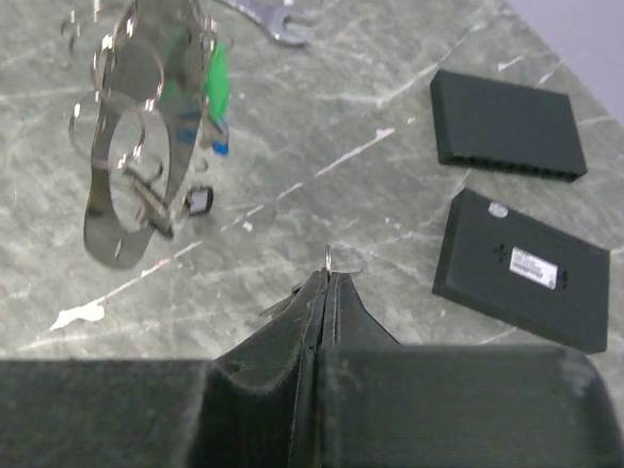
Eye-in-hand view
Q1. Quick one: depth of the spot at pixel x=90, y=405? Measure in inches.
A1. approx. 1.3 inches

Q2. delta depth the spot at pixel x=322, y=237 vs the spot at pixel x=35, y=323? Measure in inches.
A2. approx. 2.6 inches

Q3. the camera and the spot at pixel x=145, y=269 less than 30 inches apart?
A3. yes

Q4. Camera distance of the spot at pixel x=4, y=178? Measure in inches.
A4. approx. 14.0 inches

